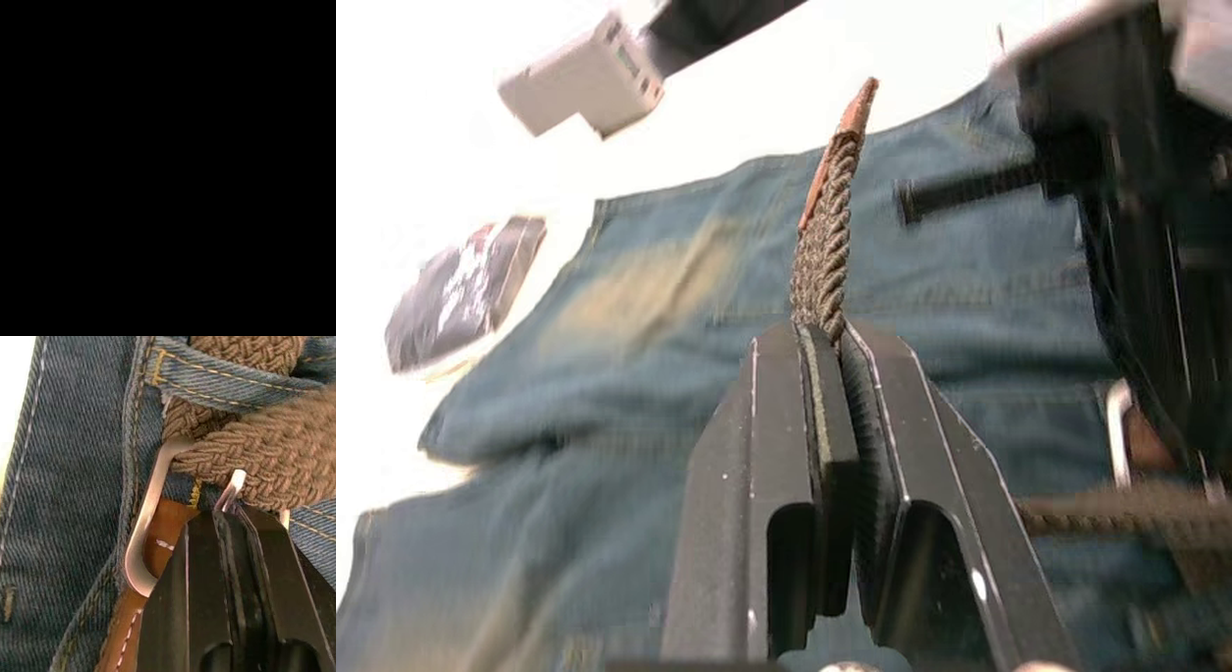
- distance from camera to the buckle located at column 147, row 506 (m)?
- 0.099 meters
- distance camera the spot at column 254, row 386
I need it in m.
- 0.095 meters
- depth of the spot at column 37, row 589
I need it in m.
- 0.104 meters
- How far off is the spot at column 189, row 362 from whoever took this picture (m)?
- 0.095 meters
- What distance is the spot at column 333, row 519 from the camera at (m)?
- 0.114 meters
- Estimate depth: the spot at column 146, row 451. I need it in m.
- 0.105 meters
